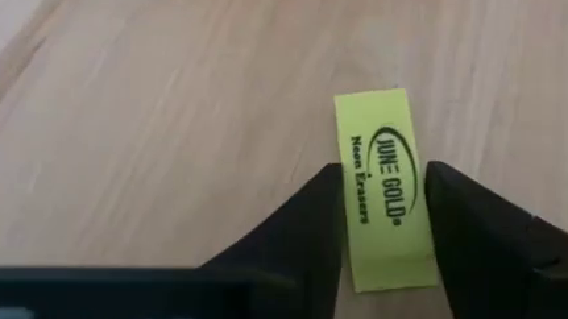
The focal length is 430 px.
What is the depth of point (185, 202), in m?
0.104
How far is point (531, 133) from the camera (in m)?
0.106
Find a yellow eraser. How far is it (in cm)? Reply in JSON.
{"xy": [380, 190], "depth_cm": 9.7}
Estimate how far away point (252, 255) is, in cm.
6.1
